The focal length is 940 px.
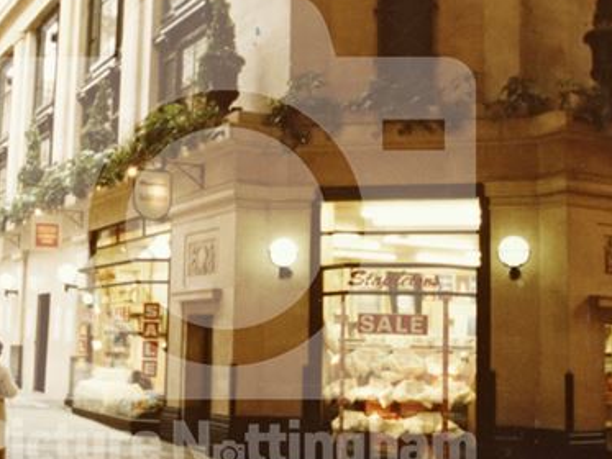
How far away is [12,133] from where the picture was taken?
31090 mm

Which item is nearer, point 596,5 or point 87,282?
point 596,5

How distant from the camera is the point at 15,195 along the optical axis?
25.7 metres

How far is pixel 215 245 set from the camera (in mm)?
14624

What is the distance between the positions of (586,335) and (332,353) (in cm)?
353

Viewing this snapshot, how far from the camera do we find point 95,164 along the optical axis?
21126 mm

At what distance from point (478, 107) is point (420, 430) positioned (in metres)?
4.71

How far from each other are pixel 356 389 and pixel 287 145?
3736mm

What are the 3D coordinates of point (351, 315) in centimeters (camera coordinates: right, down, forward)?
(65, 127, 1388)

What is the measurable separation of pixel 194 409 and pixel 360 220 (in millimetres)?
4166

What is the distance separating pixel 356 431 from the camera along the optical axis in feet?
44.3

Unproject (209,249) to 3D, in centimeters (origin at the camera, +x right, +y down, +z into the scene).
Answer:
(-156, 33, 1482)

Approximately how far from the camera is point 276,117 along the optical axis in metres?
13.9

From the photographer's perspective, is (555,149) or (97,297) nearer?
(555,149)

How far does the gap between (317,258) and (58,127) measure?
14.4m

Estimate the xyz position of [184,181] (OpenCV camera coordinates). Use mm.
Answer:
(-2058, -810, 15583)

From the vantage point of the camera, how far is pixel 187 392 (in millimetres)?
15257

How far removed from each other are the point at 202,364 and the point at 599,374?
6.01 meters

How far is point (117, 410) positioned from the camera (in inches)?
689

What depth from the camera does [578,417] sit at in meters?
12.9
